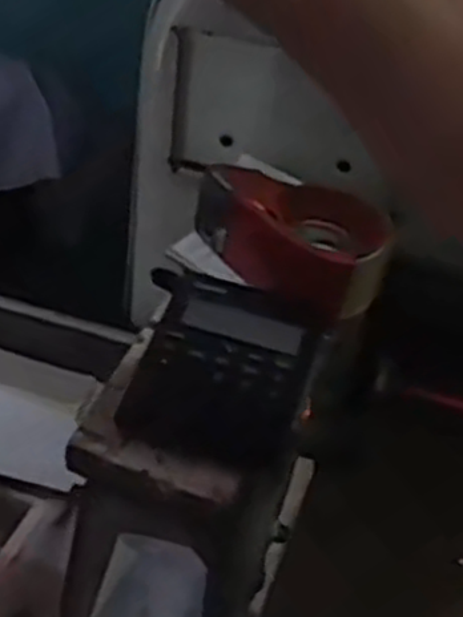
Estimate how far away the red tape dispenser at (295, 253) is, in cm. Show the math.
Endpoints: (197, 199), (384, 275)
True span ≈ 14.9 cm
Apparent span = √((384 − 197)² + (275 − 199)²) = 202 px
Focal length ≈ 950 px
Distance from the camera = focal length × true span ÷ apparent span = 950 × 14.9 ÷ 202 = 70.1 cm
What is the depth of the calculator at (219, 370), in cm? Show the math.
Endpoints: (144, 353), (305, 395)
True span ≈ 10.9 cm
Apparent span = √((305 − 144)² + (395 − 353)²) = 166 px
Distance from the camera = focal length × true span ÷ apparent span = 950 × 10.9 ÷ 166 = 62.4 cm
